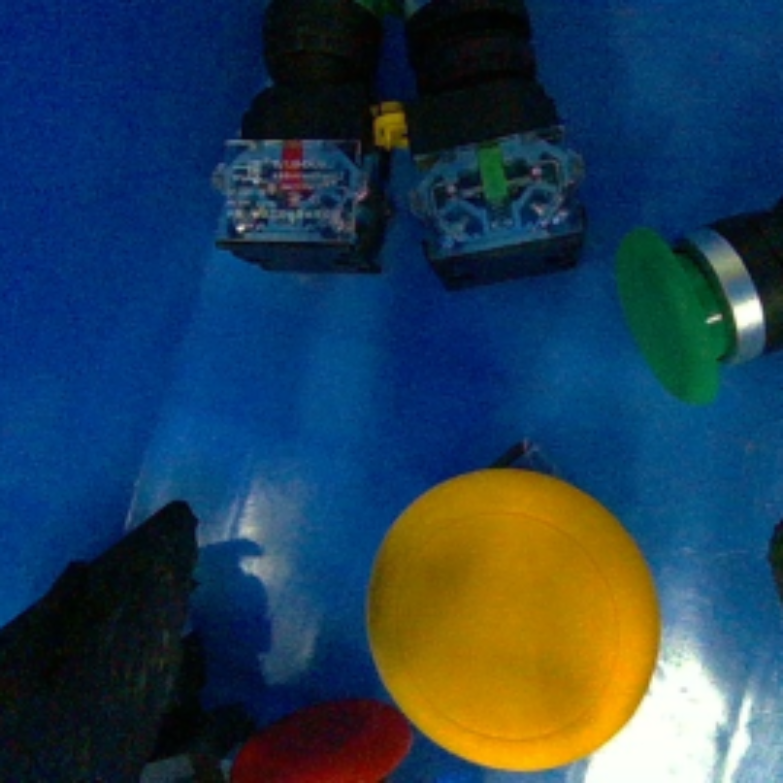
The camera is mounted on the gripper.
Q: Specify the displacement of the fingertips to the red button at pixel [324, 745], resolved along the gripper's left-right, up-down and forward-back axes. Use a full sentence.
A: In the tool frame, the red button at pixel [324, 745] is offset from the fingertips by 0.027 meters to the left, 0.067 meters down and 0.006 meters forward.
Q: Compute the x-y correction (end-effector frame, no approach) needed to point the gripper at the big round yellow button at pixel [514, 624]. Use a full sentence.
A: Getting the TCP in line with the big round yellow button at pixel [514, 624] takes 0.004 meters to the right and 0.002 meters down.
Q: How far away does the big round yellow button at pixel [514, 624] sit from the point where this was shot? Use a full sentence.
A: Relative to the camera, the big round yellow button at pixel [514, 624] sits at a depth of 0.088 meters.
